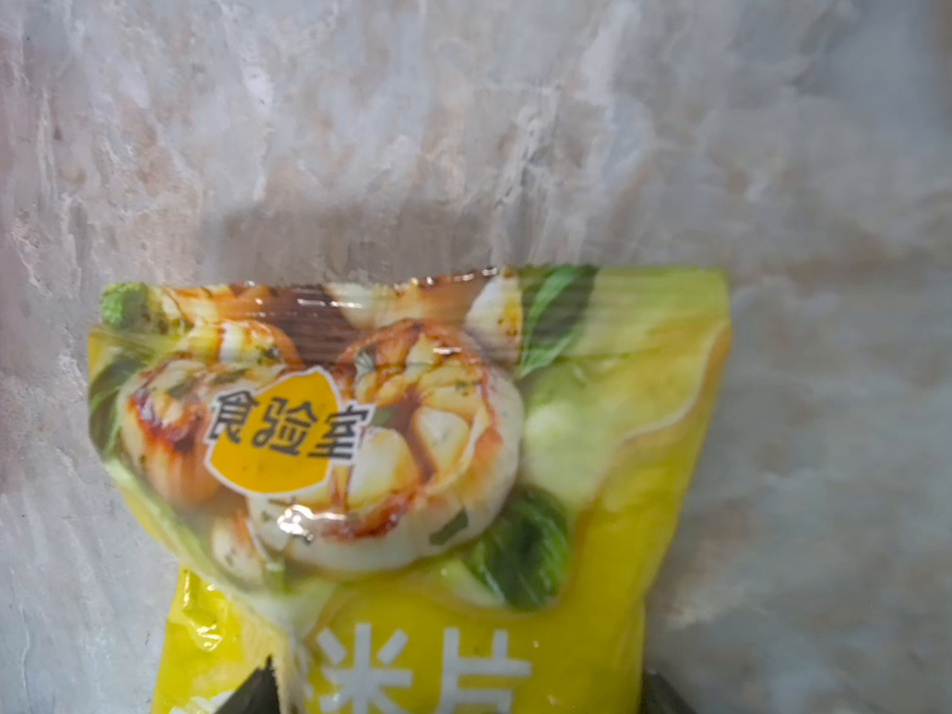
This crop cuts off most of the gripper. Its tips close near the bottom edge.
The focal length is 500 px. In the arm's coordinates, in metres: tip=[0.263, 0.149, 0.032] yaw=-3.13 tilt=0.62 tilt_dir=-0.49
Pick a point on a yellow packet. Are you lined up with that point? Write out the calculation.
Yellow packet: pixel (411, 445)
Going straight down, the gripper lands at: (449, 701)
Offset right in the image ≈ 0.002 m
Offset up in the image ≈ 0.050 m
Image right, in the arm's axes = (cos(yaw), sin(yaw)) = (cos(-3.13), sin(-3.13)) = (-1.000, -0.012)
Image up, in the arm's axes = (-sin(yaw), cos(yaw)) = (0.012, -1.000)
Move = offset right × image right + offset up × image up = 0.002 × (-1.000, -0.012) + 0.050 × (0.012, -1.000) = (-0.001, -0.050) m
Goal = tip + move = (0.263, 0.149) + (-0.001, -0.050) = (0.262, 0.099) m
Distance to move = √((-0.001)² + (-0.050)²) = 0.050 m
Lined up (within 0.02 m)? 0.050 ≥ 0.02, so no
